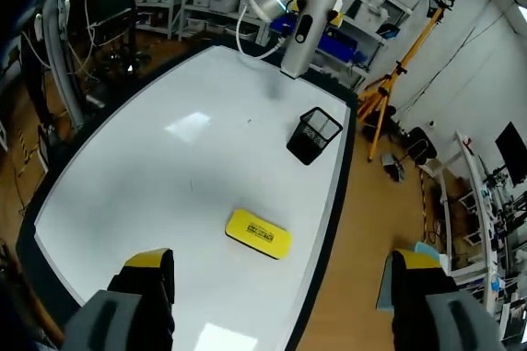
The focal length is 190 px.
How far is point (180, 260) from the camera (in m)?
0.262
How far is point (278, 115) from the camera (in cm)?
51.0
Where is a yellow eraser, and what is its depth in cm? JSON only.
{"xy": [269, 239], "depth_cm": 30.7}
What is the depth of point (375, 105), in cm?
173.6
